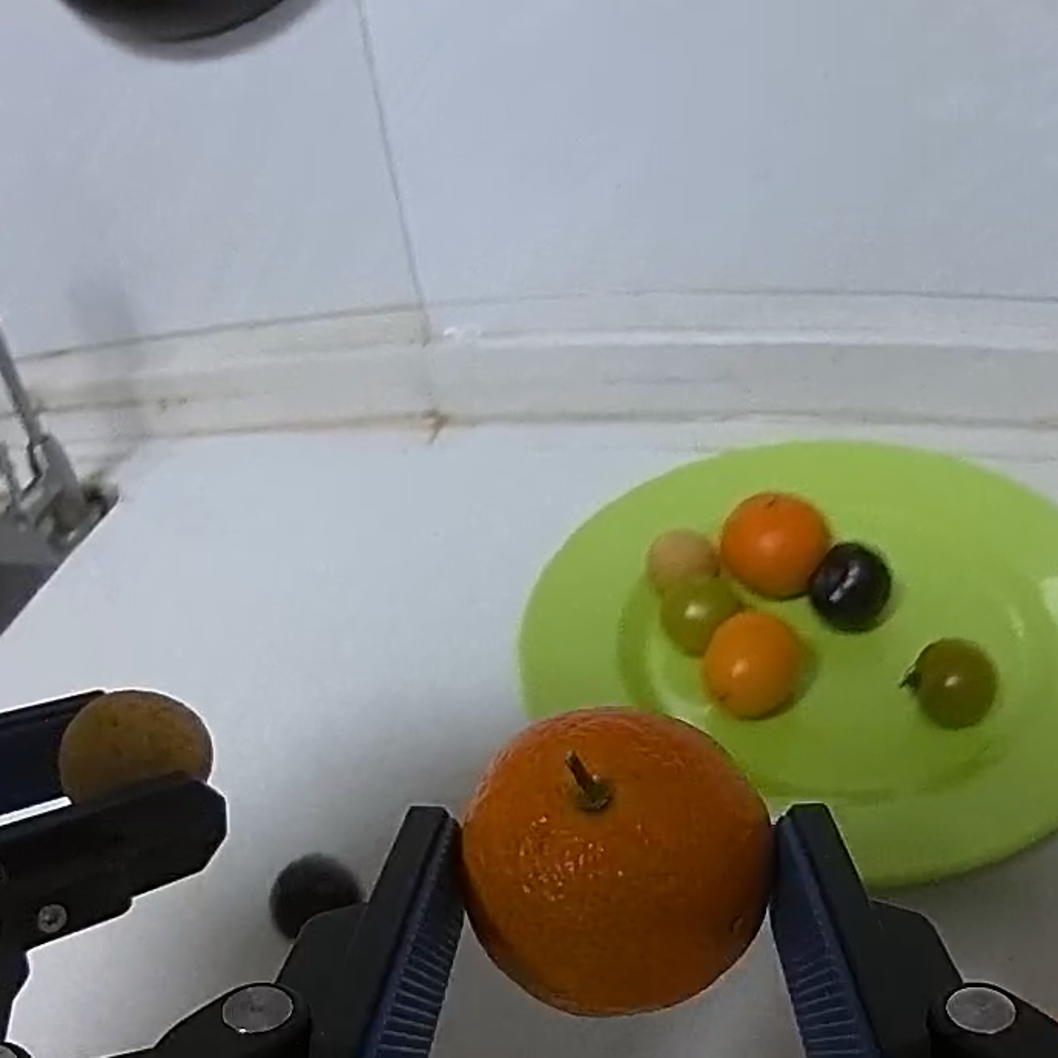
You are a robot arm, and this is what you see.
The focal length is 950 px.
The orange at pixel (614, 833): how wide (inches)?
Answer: Approximately 1.4 in
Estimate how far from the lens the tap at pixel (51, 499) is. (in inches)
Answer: Approximately 18.5 in
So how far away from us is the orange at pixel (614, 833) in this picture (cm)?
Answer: Approximately 9.8 cm
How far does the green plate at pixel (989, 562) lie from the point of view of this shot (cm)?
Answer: Approximately 34.2 cm
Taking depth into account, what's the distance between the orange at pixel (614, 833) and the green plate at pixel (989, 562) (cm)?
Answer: Approximately 28.4 cm
